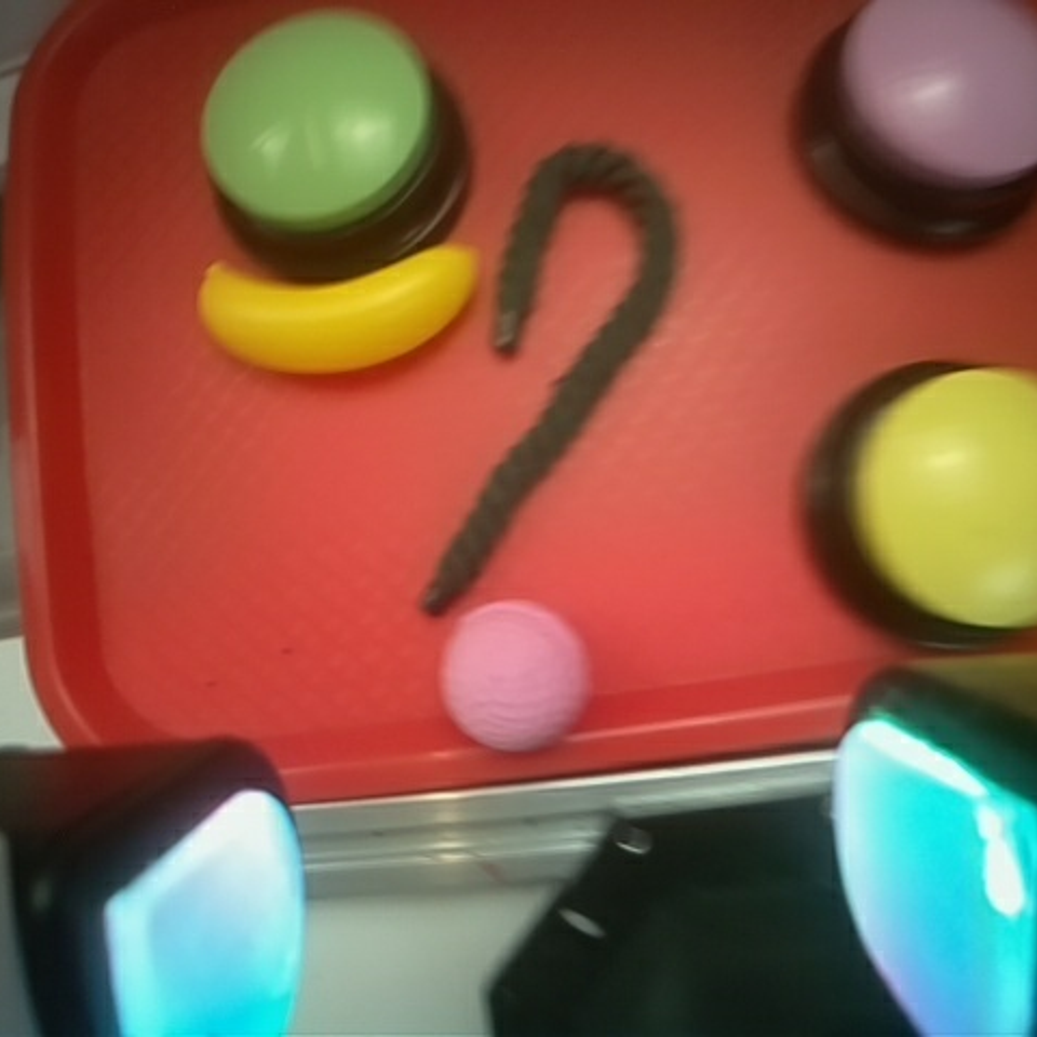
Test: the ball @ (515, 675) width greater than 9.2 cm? nope
